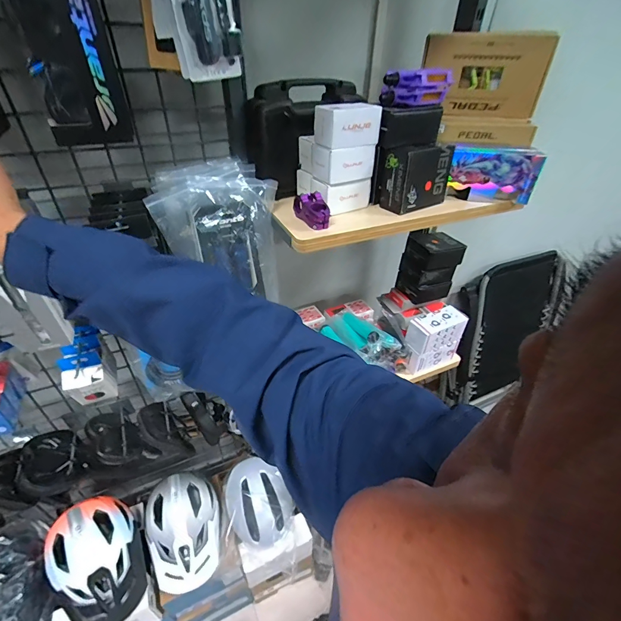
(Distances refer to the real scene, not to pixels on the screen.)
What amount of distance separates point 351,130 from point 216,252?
0.312m

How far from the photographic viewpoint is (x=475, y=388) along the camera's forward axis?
1606mm

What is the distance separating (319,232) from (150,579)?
110.5 centimetres

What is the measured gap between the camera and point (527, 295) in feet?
4.735

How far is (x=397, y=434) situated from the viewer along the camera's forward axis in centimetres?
25.0

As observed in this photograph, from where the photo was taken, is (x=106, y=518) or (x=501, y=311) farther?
(x=501, y=311)

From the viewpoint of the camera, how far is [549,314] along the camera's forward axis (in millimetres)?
1515

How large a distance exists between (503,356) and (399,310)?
753 millimetres

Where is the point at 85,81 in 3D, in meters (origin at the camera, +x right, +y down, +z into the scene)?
(-0.285, -0.291, 0.432)

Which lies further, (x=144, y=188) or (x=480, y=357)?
(x=480, y=357)

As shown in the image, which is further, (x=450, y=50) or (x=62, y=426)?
(x=62, y=426)

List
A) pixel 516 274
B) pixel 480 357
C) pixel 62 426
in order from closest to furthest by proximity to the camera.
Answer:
pixel 62 426, pixel 516 274, pixel 480 357

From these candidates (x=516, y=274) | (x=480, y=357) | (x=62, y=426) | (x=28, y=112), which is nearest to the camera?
(x=28, y=112)

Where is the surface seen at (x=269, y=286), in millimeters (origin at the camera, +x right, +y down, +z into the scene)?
(-83, -48, 684)

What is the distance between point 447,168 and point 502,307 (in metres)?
0.997

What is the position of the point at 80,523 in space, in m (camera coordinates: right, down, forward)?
(-0.622, 0.576, 0.920)

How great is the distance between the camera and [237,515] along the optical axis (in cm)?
108.1

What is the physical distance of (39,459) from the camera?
0.788 m

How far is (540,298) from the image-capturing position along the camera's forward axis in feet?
4.976

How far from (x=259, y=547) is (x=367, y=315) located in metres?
0.798

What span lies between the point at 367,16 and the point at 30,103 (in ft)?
2.473

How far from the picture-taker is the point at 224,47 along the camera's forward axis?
45.5 cm

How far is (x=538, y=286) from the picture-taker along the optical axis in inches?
56.17
